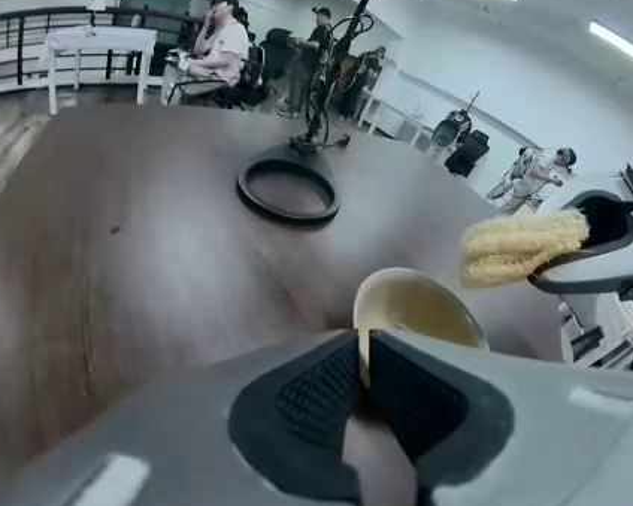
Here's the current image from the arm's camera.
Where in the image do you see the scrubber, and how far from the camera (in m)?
(523, 248), 0.105 m
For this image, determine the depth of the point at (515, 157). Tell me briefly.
Roughly 2.363 m from the viewpoint.
